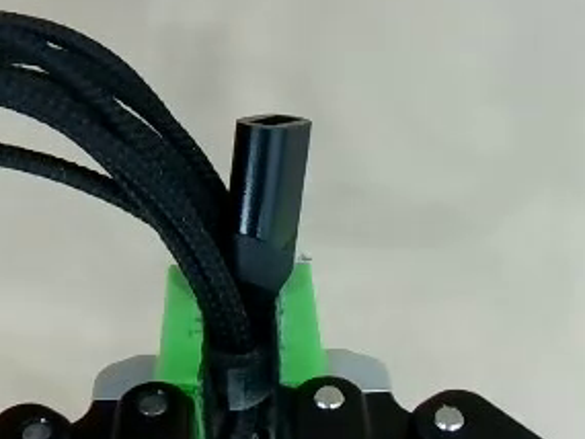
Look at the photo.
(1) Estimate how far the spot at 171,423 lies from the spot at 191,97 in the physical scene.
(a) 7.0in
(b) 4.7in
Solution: (a) 7.0in
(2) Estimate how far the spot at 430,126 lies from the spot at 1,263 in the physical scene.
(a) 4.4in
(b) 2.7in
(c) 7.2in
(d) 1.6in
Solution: (c) 7.2in
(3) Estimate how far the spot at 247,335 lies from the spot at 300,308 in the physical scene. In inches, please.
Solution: 0.5in.
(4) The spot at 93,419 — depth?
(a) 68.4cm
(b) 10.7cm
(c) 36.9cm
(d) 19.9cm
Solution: (b) 10.7cm
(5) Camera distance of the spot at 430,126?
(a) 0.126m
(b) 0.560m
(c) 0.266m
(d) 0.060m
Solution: (c) 0.266m
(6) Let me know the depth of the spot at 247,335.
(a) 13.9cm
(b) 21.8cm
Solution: (a) 13.9cm
